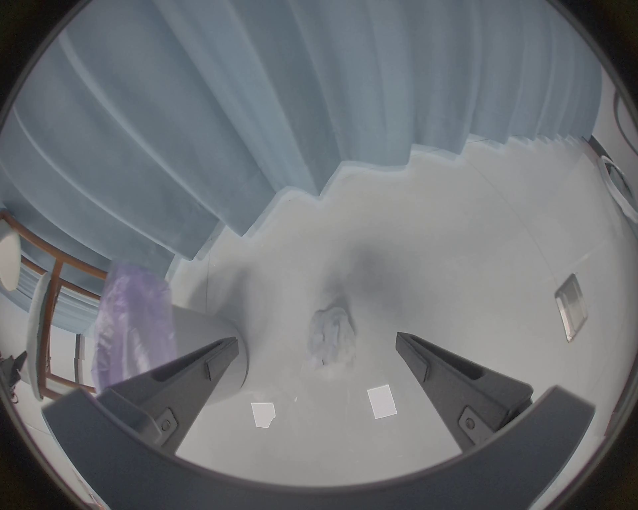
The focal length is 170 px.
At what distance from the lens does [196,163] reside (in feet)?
0.814

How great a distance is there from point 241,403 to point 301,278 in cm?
29.6

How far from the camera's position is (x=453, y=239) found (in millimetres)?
265

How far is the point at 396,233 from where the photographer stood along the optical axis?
311 millimetres

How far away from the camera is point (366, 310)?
0.278m

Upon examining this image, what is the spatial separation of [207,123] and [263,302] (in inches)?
14.49

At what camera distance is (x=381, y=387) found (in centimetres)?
21.6

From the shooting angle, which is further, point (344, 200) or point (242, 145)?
point (344, 200)

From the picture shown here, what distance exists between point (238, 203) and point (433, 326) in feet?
1.466

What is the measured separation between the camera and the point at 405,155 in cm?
31.3

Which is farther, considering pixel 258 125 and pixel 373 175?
pixel 373 175

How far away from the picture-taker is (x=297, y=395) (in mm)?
250

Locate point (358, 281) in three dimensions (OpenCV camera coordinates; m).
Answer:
(0.074, 0.045, 0.303)

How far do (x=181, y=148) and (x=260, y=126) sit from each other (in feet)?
0.472

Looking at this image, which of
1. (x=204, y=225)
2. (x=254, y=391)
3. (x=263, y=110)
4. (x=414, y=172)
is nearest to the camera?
(x=263, y=110)

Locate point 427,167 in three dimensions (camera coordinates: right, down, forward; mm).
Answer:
(264, -216, 341)

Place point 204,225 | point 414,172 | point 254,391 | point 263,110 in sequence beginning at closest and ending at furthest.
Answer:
point 263,110
point 254,391
point 414,172
point 204,225

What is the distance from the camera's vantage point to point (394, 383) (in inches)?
8.37

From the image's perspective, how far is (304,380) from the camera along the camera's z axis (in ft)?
0.850

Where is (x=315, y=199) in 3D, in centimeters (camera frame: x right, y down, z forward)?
(-0.5, -14.2, 41.6)

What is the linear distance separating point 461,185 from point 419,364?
1.341 ft

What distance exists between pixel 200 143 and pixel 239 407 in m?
0.519

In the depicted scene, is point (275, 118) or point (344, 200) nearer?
point (275, 118)
